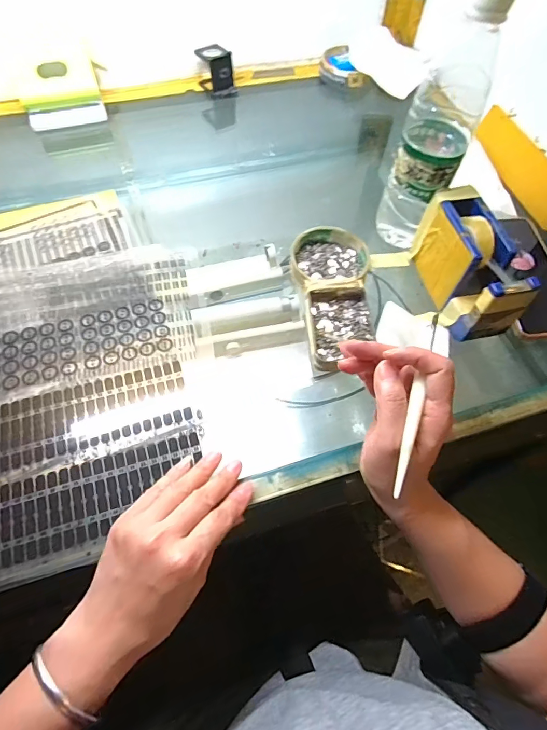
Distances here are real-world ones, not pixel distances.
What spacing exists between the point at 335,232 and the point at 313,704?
0.419 metres

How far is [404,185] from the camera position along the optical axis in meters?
0.413

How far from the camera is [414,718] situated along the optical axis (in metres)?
0.225

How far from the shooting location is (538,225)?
19.95 inches

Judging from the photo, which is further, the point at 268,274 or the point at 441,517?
the point at 268,274

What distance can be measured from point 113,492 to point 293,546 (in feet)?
0.785

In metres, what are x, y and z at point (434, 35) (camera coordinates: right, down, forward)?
(0.240, -0.489, 0.614)

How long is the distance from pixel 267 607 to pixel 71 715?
0.251 m

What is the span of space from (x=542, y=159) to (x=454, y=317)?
0.896ft

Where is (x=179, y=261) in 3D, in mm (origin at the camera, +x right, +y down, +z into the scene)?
(-103, -114, 457)

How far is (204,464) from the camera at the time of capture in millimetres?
331

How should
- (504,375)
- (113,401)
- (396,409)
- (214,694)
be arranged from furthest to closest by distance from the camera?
(504,375) > (214,694) > (113,401) > (396,409)

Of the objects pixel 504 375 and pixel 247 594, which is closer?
pixel 247 594

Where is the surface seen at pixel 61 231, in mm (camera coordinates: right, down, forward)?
(-240, -152, 475)

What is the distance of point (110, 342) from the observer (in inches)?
15.73

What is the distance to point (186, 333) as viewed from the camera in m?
0.406

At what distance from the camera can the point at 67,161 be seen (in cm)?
69.9

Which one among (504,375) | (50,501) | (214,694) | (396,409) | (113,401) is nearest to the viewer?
(396,409)

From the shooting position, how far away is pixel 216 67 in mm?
603

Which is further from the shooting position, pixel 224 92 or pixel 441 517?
pixel 224 92

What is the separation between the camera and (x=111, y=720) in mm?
374

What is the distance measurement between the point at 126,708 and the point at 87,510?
21.6 cm

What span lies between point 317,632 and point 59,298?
447mm
